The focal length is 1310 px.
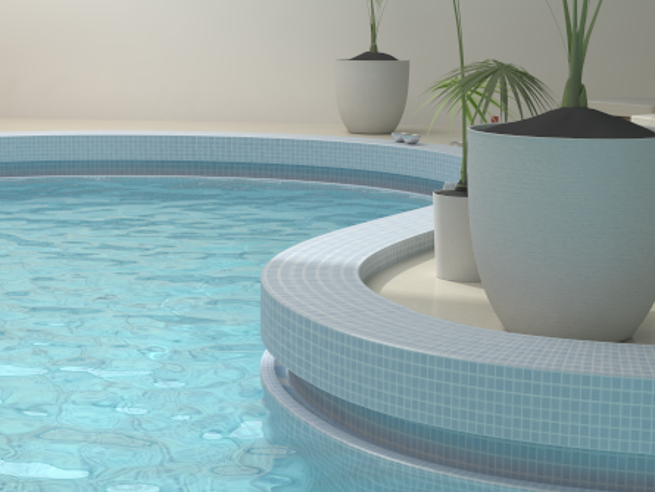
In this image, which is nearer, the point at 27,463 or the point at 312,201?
the point at 27,463

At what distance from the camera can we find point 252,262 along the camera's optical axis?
6726 millimetres

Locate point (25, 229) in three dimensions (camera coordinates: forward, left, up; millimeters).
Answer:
(7659, 1793, 98)

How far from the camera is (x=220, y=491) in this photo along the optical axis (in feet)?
11.5

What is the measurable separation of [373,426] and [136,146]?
6.66m

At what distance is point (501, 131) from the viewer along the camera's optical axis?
415cm

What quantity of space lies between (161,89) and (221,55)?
27.0 inches

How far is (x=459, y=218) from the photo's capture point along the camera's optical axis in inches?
196

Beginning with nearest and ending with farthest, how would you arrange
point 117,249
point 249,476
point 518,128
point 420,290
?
point 249,476, point 518,128, point 420,290, point 117,249

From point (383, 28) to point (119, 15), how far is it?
2568mm

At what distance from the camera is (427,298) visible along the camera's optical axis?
15.5 feet

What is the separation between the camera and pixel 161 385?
14.7 ft

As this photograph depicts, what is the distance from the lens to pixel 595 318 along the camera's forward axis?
4.01 m

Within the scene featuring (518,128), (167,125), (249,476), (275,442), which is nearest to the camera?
(249,476)

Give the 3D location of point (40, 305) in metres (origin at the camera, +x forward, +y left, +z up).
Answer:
(5.63, 1.25, -0.26)

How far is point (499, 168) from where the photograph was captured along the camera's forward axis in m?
3.97

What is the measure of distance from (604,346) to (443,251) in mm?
1358

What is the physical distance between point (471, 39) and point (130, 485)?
9.33 metres

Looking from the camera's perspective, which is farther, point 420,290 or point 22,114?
point 22,114

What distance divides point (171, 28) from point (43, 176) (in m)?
2.90

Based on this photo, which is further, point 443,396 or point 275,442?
point 275,442

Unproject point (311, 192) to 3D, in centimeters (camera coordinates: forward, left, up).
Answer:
(952, 12, 39)

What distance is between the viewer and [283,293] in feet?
14.3
